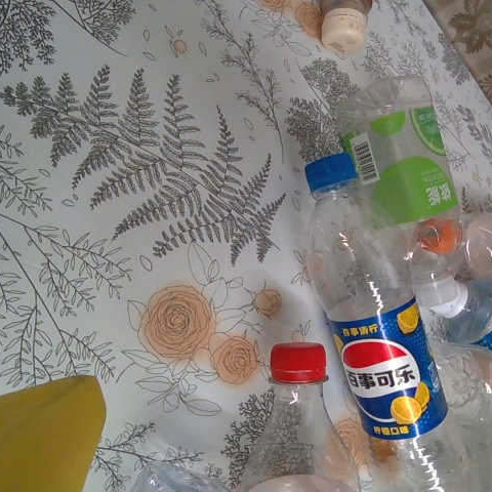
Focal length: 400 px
Query: Give the sideways direction in the photo in which the Pepsi bottle must be moved to align with the gripper.
Result: left
Query: If the gripper travels 20 centimetres the way it's pointing, do its fingertips stop short of the point level with the Pepsi bottle?
Result: no
Query: State whether the blue label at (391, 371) appears to the left or right of the gripper in the photo.
Result: right
Query: The Pepsi bottle stays where it is. Does the blue label need to move up or down in the image to get there?
Result: up
